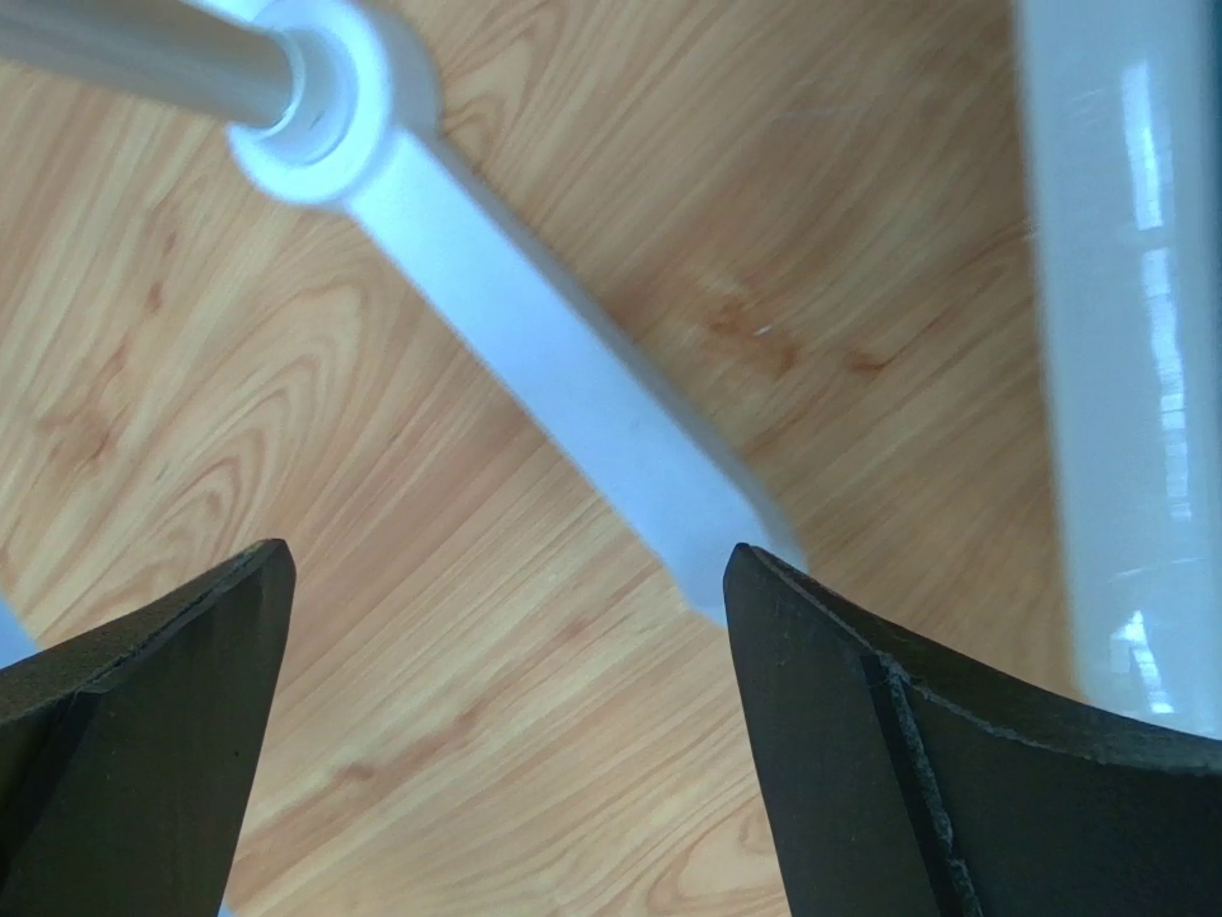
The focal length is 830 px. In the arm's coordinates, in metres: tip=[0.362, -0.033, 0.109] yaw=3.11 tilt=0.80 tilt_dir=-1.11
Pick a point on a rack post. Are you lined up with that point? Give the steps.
Rack post: at (112, 49)
Going straight down, the gripper lands at: (641, 489)
Gap right in the picture ~ -0.087 m
Gap up in the picture ~ 0.097 m
Picture right, in the arm's axes = (cos(yaw), sin(yaw)) = (cos(3.11), sin(3.11)) = (-1.000, 0.032)
Picture up, in the arm's axes = (-sin(yaw), cos(yaw)) = (-0.032, -1.000)
Move = gap right * picture right + gap up * picture up = -0.087 * (-1.000, 0.032) + 0.097 * (-0.032, -1.000) = (0.084, -0.100) m
Target = tip + move = (0.362, -0.033) + (0.084, -0.100) = (0.446, -0.133) m
Length of the move = sqrt(0.084**2 + (-0.100)**2) = 0.131 m
Lined up (within 0.02 m)? 0.131 >= 0.02, so no
